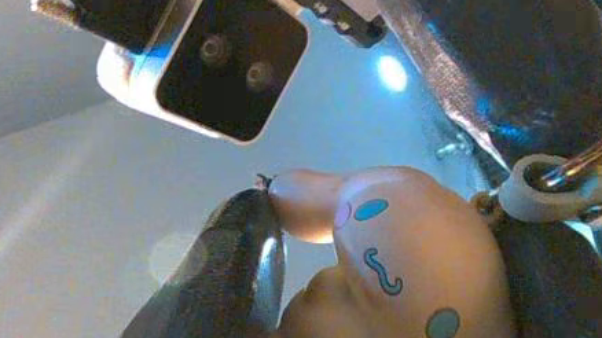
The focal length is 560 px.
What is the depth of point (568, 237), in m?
0.07
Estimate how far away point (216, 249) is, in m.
0.07
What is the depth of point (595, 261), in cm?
7.0
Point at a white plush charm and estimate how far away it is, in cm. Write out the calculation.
Pixel: (406, 324)
Opposite edges: (282, 319), (512, 321)
Size in pixels = √((512 - 282)² + (321 - 319)²) = 230 px
Actual size ≈ 3.2 cm
Distance = focal length · actual size / size in pixels = 560 · 3.2 / 230 = 7.8 cm
